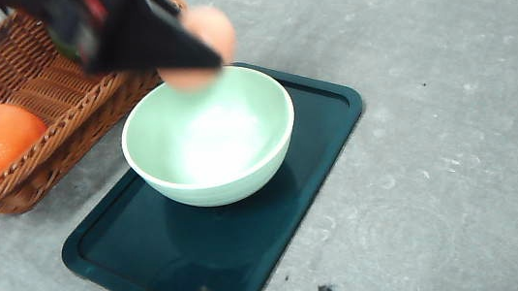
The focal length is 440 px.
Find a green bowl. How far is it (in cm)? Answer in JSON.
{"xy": [207, 146], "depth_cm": 38.8}
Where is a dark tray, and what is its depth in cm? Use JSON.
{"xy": [151, 248], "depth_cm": 34.2}
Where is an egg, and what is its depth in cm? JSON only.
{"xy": [207, 23], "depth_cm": 28.1}
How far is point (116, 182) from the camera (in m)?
0.394
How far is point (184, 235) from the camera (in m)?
0.346
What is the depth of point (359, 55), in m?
0.461
